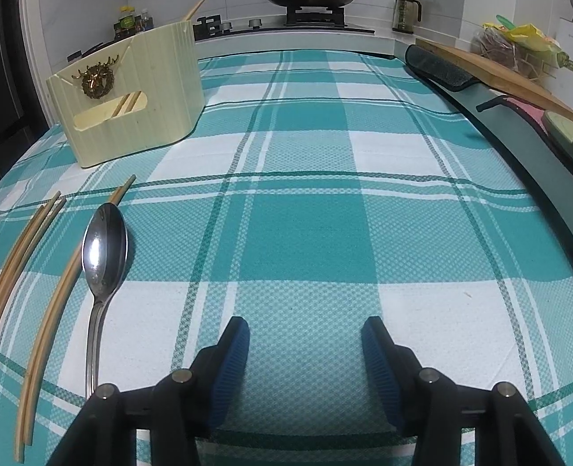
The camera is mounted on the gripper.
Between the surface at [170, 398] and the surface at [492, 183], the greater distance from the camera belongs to the surface at [492, 183].
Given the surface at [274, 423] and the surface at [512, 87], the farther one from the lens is the surface at [512, 87].
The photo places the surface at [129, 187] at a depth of 21 cm.
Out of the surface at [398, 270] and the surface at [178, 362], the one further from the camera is the surface at [398, 270].
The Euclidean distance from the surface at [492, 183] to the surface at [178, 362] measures 27 cm.
